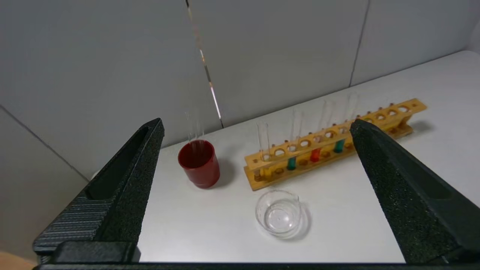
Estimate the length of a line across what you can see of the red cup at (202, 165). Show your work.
Real span ≈ 11.3 cm
Edge pixels: (188, 143), (214, 184)
Span in pixels = √((214 − 188)² + (184 − 143)²) = 49 px
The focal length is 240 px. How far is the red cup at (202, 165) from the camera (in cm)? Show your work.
Depth = focal length × real span ÷ span in pixels = 240 × 11.3 ÷ 49 = 55.3 cm
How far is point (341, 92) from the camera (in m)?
0.725
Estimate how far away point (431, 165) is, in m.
0.524
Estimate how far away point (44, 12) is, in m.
0.399
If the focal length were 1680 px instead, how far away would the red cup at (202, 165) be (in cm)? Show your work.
Depth = focal length × real span ÷ span in pixels = 1680 × 11.3 ÷ 49 = 387.4 cm
